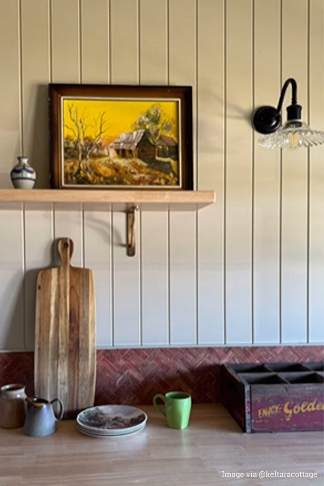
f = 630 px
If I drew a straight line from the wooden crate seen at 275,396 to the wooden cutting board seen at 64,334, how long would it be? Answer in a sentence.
The distance is about 62cm.

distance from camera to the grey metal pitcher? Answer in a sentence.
That's 167cm.

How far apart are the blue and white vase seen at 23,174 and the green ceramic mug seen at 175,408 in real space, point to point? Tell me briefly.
~75cm

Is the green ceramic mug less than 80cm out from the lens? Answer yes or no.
No.

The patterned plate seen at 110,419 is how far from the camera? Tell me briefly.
Around 173cm.

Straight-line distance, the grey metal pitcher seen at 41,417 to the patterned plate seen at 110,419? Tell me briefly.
Estimated: 19cm.

